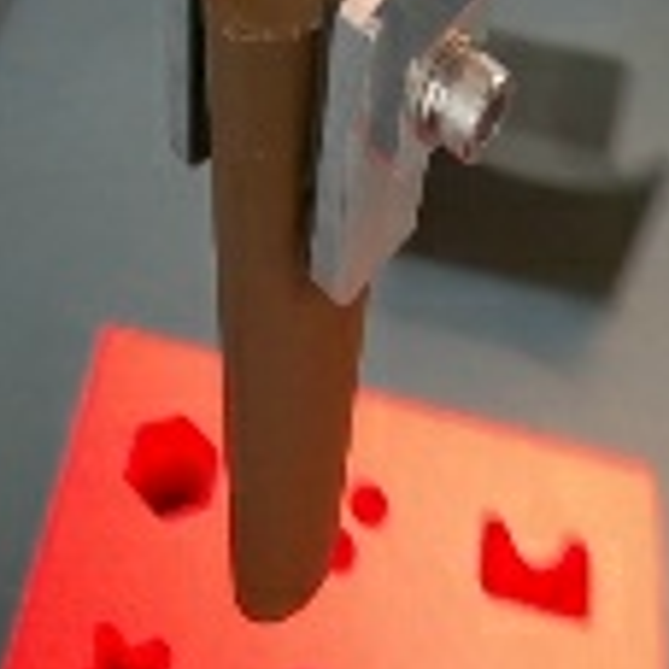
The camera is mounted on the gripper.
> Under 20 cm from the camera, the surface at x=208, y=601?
No.
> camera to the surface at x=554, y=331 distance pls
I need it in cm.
Roughly 47.3 cm.
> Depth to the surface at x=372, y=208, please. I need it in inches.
Roughly 5.0 in.
